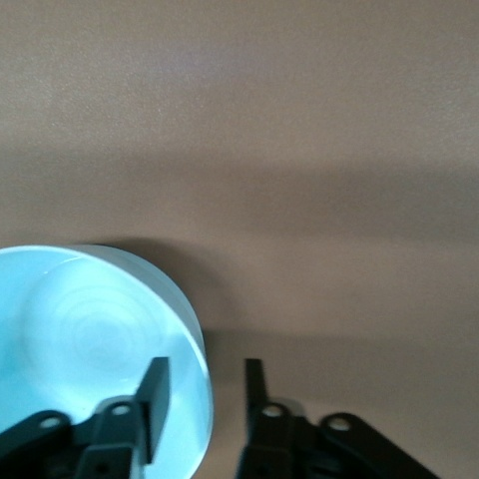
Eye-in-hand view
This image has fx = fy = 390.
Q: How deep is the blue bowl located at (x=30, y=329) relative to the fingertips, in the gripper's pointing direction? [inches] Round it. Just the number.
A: 1
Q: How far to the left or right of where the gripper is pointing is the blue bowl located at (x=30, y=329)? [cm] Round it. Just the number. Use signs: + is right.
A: -9
